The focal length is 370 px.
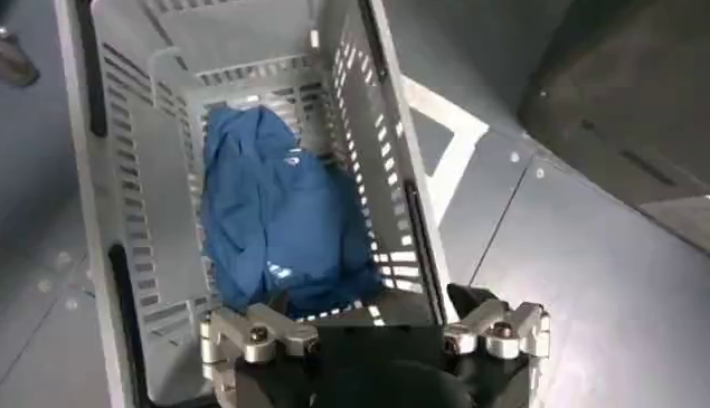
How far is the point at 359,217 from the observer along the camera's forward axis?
1.607 feet

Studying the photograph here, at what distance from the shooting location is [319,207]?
1.531 feet

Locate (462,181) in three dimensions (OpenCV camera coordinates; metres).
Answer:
(0.167, -0.035, 0.576)

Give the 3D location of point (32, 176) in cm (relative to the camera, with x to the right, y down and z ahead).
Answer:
(-45.4, -3.9, 51.2)

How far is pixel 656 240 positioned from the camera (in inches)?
22.66

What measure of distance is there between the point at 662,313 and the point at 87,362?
32.43 inches

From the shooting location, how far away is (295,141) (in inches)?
20.10

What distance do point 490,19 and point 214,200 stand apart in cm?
54.1

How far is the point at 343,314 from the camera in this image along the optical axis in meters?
0.460

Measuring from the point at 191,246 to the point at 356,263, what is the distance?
0.204 metres

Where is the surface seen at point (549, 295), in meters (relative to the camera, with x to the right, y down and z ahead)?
(0.295, 0.139, 0.558)

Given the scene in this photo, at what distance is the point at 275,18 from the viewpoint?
450mm

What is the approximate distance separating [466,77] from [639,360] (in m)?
0.502

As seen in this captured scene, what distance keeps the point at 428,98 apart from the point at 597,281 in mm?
383

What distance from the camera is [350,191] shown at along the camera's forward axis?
1.632 ft

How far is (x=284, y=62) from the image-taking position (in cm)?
53.0

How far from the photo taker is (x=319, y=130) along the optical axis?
541 millimetres

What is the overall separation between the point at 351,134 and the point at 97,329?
43.0cm
